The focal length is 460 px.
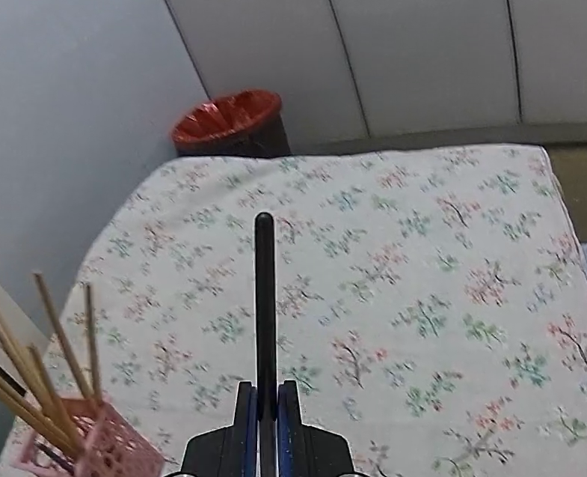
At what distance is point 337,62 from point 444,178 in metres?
0.618

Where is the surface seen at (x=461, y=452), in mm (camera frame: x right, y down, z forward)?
(126, 154, 298)

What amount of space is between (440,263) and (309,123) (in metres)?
0.811

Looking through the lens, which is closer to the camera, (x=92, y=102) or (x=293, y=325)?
(x=293, y=325)

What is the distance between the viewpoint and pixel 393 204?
54.0 cm

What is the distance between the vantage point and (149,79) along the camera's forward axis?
38.35 inches

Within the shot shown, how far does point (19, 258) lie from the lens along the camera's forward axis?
638 millimetres

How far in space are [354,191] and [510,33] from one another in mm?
657

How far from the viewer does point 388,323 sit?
416mm

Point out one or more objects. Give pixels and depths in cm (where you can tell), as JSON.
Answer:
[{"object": "red bin", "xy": [229, 123]}, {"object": "black chopstick", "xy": [265, 310]}, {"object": "pink basket", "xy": [97, 460], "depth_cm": 28.7}]

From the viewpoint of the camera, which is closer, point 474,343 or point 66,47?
point 474,343

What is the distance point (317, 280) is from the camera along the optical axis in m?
0.486

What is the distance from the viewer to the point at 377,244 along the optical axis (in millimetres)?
500

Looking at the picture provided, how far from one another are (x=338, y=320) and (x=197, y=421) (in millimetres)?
164

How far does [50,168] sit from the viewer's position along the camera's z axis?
0.709 m

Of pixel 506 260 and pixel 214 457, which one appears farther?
pixel 506 260

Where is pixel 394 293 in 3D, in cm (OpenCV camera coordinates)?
(9.9, 5.2, 44.2)

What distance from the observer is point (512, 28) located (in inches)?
34.64
